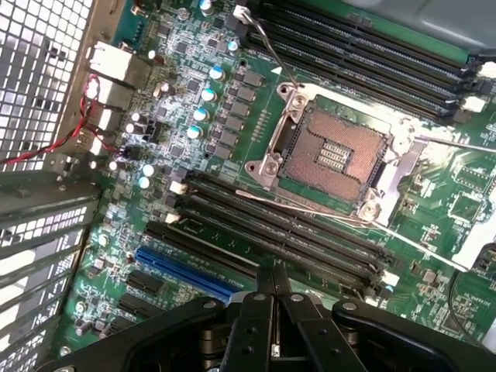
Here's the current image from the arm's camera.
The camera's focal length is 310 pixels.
* **the bare CPU socket width, estimated:** 6 cm
* **viewer distance to the bare CPU socket:** 20 cm
